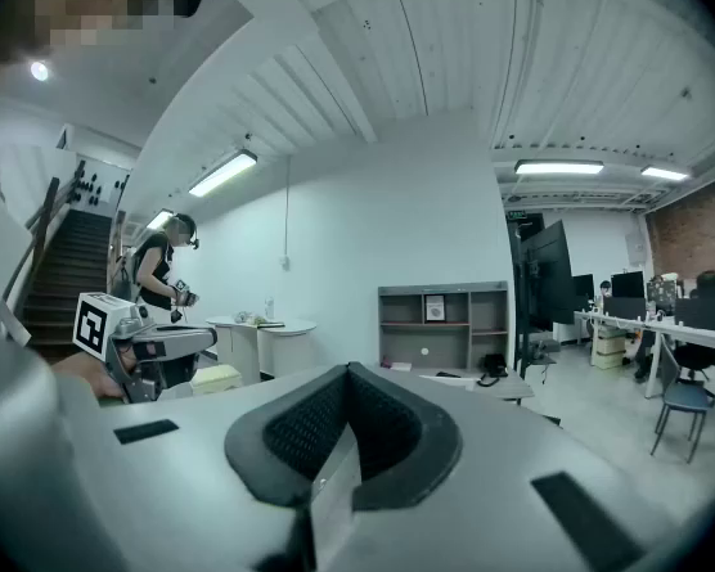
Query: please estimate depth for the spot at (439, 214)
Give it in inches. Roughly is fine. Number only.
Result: 54
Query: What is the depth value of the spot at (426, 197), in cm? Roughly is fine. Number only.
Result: 140
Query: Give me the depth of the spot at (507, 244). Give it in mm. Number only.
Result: 1196
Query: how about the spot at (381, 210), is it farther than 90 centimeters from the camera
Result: yes
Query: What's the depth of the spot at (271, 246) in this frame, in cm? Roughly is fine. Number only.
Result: 199
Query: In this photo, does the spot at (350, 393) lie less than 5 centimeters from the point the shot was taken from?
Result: no
